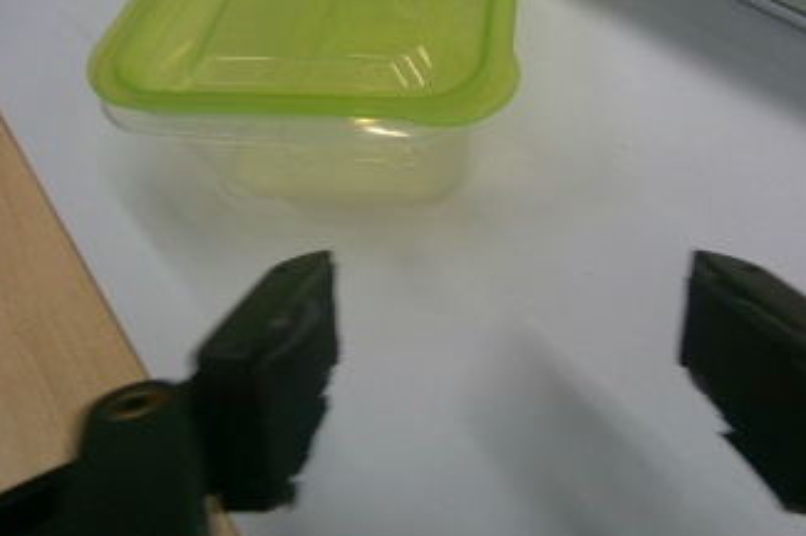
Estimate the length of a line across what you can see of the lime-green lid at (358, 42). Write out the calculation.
Actual size: about 11.0 cm
Opposite edges: (100, 42), (512, 42)
Apparent size = 512 - 100 = 412 px
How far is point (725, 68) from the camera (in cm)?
20.1
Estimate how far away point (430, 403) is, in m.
0.144
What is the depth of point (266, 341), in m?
0.069
